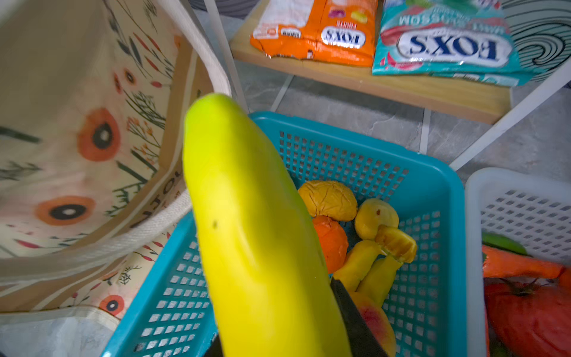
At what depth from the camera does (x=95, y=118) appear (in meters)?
0.129

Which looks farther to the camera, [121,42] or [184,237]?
[184,237]

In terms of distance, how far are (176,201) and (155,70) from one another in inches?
4.25

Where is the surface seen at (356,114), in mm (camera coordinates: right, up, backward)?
(123, 110, -389)

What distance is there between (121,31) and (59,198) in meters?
0.111

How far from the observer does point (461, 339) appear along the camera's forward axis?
0.154 meters

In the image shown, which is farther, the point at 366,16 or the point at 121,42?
the point at 366,16

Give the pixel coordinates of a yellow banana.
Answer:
[253, 232]

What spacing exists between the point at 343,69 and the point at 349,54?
14 millimetres

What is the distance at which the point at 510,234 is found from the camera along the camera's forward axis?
25.7cm

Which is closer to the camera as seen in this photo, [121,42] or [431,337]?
[121,42]

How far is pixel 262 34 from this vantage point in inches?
8.45

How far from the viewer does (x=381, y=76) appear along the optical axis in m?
0.197

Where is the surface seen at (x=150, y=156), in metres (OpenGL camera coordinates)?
(-0.124, 0.016, -0.174)

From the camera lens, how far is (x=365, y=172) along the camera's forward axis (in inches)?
10.27

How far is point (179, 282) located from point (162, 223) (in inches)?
2.90

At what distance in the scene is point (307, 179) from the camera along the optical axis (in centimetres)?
31.0

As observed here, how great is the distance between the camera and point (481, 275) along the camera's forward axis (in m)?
0.173
